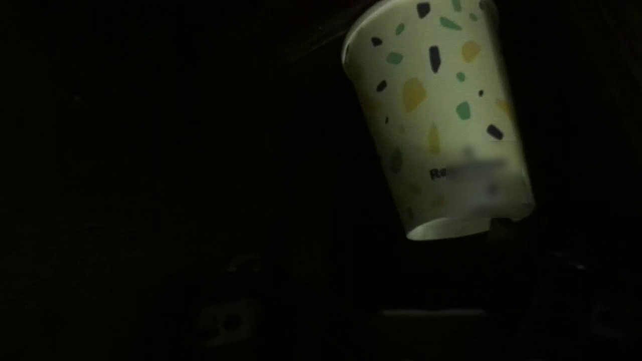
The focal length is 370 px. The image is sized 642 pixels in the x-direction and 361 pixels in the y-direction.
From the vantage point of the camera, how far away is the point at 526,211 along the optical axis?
0.172 metres

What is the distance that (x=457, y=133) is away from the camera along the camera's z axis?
0.165 meters

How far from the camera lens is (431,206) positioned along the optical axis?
0.541 feet

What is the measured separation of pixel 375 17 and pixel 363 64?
24 mm

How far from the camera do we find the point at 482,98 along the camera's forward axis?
170mm

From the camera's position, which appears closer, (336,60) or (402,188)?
(402,188)

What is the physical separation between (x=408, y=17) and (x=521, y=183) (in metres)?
0.098

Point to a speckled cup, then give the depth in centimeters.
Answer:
(432, 115), 17.0 centimeters

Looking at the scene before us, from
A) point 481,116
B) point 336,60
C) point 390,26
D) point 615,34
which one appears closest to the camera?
point 615,34

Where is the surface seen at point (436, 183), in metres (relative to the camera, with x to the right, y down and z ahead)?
(0.050, 0.000, 0.164)

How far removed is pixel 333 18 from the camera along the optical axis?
0.206 m

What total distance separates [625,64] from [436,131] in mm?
71

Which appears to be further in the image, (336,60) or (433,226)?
(336,60)

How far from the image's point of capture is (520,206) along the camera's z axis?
164mm

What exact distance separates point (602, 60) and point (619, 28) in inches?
0.48

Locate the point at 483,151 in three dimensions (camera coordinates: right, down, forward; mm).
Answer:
(70, -14, 161)

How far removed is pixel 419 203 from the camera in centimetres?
17.0

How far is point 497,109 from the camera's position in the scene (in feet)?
0.560
